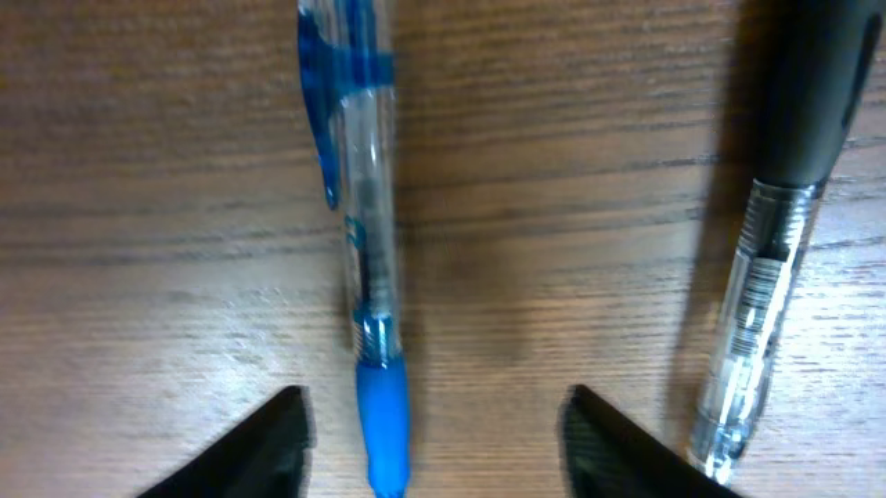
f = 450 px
How much lateral travel brings the tool tip in line with the pen at x=813, y=94?
Options: left by 59 mm | right by 59 mm
=> right by 59 mm
In the camera on the hand, the pen at x=813, y=94 is how much up or down from the gripper center line?
Options: down by 63 mm | up by 63 mm
=> up by 63 mm
i need the depth for the pen at x=813, y=94
Options: 69 mm | 254 mm | 133 mm
=> 69 mm
